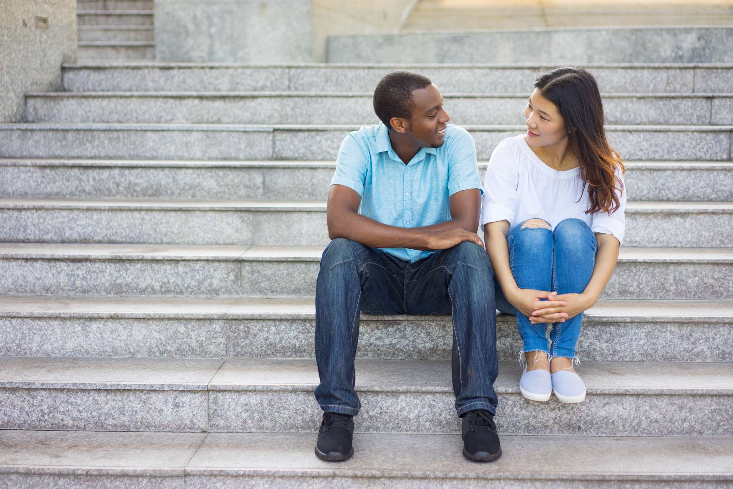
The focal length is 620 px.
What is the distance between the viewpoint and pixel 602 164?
208cm

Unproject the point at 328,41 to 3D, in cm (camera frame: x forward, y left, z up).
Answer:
(567, 35, 187)

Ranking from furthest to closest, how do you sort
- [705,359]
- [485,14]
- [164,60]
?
[485,14] → [164,60] → [705,359]

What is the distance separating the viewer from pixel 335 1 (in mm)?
5750

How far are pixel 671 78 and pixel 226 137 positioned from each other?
274 cm

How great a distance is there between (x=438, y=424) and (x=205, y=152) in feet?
6.74

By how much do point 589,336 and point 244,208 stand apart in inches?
60.9

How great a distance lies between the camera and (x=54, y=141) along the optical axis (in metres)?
3.34

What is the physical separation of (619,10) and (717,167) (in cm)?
405

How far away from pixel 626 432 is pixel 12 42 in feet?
12.0

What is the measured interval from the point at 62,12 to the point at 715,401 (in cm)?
413

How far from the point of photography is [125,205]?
278 centimetres

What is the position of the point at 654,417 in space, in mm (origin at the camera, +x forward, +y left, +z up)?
(2021, -944, -567)

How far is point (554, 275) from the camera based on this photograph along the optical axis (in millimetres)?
2008

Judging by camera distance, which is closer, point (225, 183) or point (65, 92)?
point (225, 183)

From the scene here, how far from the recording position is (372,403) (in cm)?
203

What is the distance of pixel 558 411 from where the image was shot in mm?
2014

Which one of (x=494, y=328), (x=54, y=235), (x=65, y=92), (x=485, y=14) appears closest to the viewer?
(x=494, y=328)

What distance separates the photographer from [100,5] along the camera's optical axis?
5965mm

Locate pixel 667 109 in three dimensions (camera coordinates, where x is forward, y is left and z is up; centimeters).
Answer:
(354, -173, 77)

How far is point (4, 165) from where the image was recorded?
3.03 metres

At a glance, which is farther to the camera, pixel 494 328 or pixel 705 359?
pixel 705 359

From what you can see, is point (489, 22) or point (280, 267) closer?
point (280, 267)
